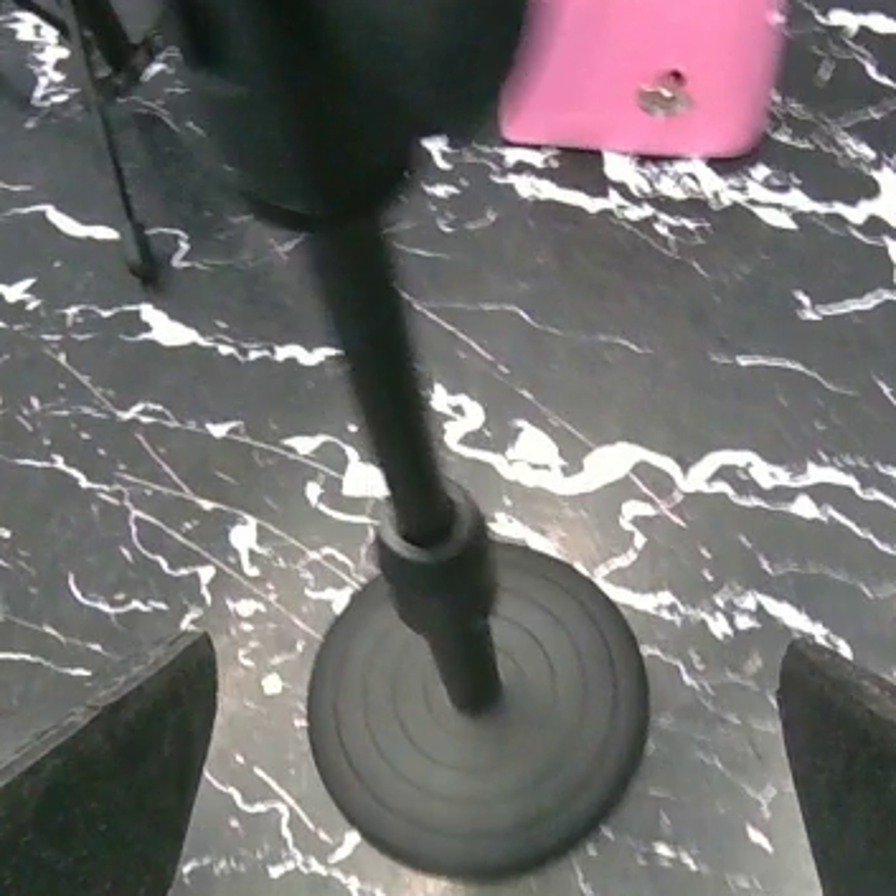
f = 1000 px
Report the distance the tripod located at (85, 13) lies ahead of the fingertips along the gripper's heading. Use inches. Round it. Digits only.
13
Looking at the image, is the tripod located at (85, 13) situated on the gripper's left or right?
left
